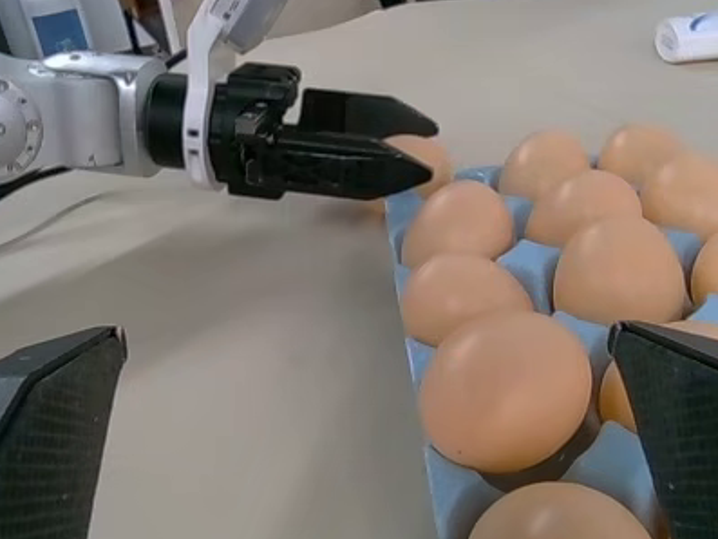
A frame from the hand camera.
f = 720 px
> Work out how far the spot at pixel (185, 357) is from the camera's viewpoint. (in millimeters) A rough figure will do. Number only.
293
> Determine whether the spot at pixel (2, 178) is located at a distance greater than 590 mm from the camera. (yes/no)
No
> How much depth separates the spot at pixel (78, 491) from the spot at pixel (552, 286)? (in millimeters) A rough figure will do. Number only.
171
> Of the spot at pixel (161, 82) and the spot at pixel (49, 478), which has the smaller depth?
spot at pixel (49, 478)
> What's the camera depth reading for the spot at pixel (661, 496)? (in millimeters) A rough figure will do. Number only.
92
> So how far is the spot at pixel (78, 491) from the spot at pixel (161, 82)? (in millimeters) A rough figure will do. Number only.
304
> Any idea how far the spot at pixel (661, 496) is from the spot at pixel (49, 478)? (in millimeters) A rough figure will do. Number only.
74
